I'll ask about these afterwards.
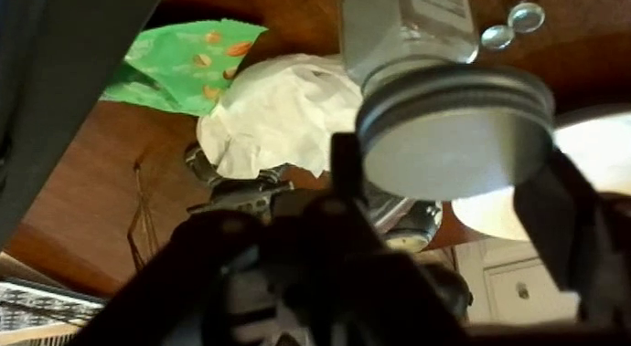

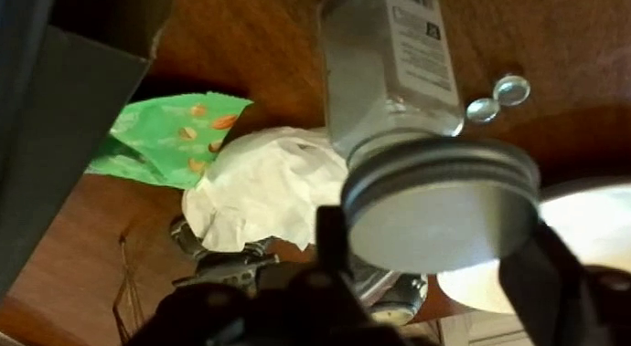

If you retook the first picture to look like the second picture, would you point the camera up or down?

up

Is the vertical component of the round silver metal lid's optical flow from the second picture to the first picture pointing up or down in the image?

up

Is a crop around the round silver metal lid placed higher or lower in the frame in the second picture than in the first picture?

lower

